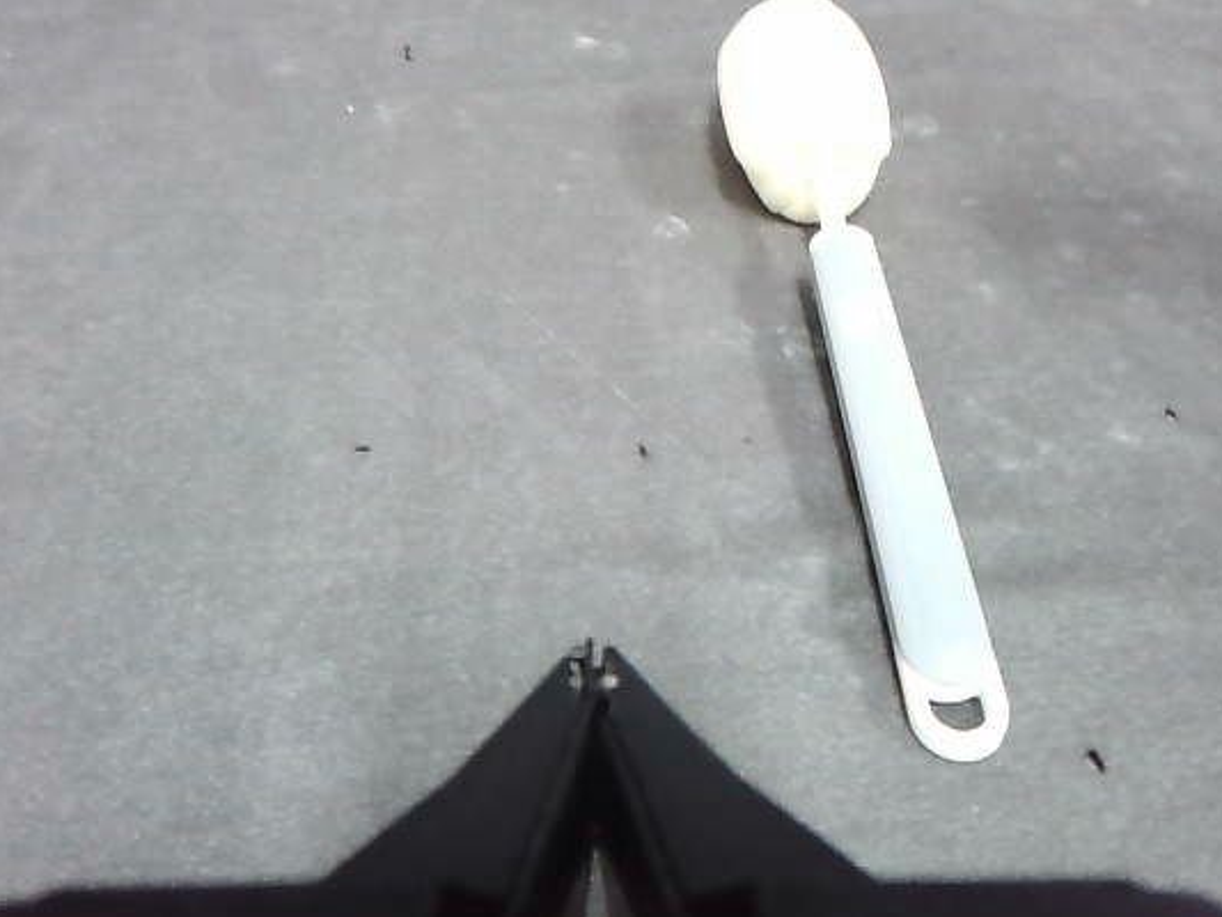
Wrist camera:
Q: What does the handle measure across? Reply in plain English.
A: The width of the handle is 0.019 metres.
